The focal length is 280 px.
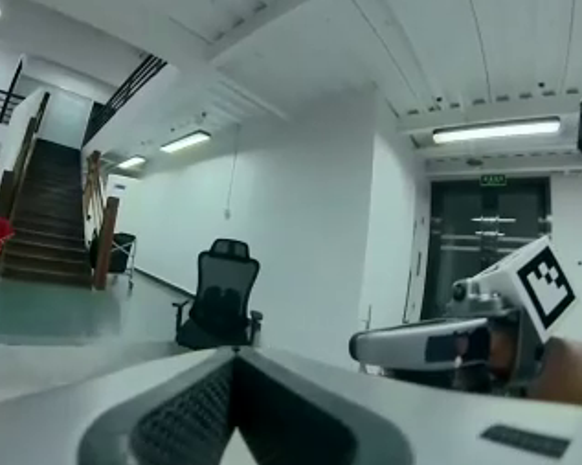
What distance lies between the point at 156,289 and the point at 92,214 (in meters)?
1.837

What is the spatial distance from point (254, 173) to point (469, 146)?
2.969 metres

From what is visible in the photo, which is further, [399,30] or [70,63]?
[70,63]

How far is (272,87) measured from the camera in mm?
2700

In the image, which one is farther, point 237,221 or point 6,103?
point 6,103

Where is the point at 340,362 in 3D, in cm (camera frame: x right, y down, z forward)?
(45.0, 112.1, 232.8)

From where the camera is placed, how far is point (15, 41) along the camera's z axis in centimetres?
351.8

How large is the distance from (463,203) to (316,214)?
9.824 feet

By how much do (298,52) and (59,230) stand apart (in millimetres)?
4093

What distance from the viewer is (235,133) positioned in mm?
3639

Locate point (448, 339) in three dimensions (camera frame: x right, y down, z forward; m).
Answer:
(0.128, 0.085, 0.211)

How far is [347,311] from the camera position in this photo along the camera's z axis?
2377 mm

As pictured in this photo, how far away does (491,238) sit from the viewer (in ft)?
13.023

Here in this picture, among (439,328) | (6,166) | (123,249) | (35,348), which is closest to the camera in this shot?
(439,328)

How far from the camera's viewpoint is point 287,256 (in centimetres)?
283.7

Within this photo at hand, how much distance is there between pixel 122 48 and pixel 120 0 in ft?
18.445

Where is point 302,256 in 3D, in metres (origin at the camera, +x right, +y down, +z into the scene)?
(0.109, 0.234, 2.730)

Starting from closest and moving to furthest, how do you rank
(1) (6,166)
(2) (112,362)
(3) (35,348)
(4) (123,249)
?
(3) (35,348) → (2) (112,362) → (1) (6,166) → (4) (123,249)

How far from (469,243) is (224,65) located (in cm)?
424.3

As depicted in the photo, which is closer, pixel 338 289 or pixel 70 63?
pixel 338 289

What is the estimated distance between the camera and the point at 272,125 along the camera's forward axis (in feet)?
10.611

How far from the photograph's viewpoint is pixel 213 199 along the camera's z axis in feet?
12.231

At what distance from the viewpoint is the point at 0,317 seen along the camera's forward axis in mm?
1388
